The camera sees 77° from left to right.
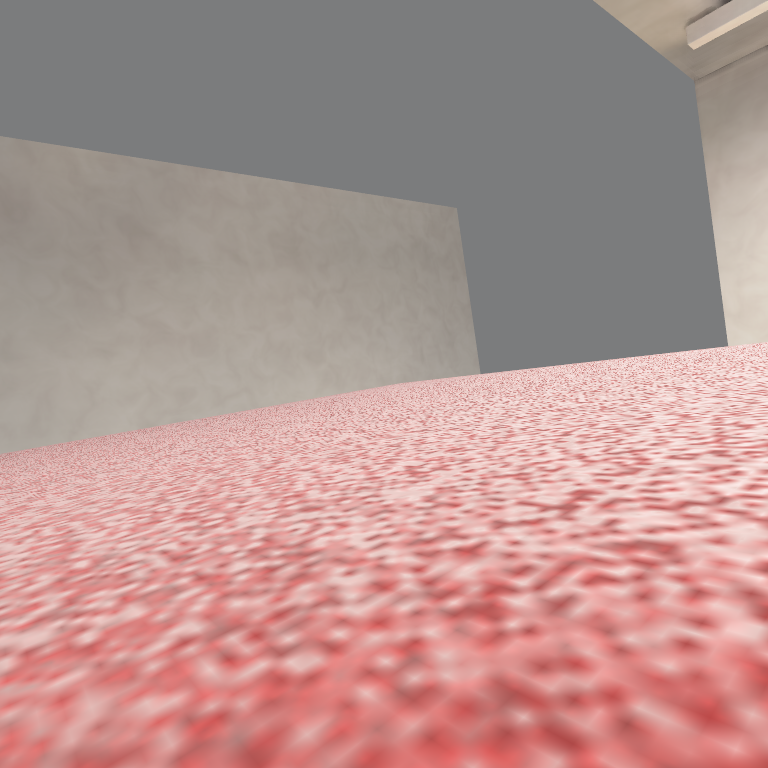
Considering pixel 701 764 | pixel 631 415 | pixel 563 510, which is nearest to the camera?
pixel 701 764

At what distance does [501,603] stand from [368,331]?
7981 millimetres

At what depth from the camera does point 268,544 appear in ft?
0.650

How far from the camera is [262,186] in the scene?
6983mm

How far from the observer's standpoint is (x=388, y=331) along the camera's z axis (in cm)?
832.8

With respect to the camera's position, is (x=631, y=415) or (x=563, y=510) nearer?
(x=563, y=510)

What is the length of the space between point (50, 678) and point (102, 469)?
48.6cm

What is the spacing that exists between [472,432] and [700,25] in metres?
6.469

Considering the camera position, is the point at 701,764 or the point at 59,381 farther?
the point at 59,381

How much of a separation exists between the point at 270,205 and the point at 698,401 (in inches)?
291.67

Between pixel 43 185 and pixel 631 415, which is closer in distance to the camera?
pixel 631 415

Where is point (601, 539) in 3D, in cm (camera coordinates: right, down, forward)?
(7.0, 5.0, 15.4)

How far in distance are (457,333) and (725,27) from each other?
5.717 meters

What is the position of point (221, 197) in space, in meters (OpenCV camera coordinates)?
(-2.233, -2.563, 6.573)

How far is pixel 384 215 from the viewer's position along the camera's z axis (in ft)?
27.777

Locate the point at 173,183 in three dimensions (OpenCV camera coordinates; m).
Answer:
(-2.717, -2.588, 6.175)

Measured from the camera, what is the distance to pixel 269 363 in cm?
684.9

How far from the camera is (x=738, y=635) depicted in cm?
9.8

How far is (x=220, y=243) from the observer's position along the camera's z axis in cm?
651.6

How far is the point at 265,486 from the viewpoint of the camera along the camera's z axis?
0.316 meters

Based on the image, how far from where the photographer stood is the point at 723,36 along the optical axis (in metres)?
5.214

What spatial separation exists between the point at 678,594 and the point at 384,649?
0.072m

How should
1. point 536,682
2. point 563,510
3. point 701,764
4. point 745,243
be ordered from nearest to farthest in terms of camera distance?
point 701,764 → point 536,682 → point 563,510 → point 745,243
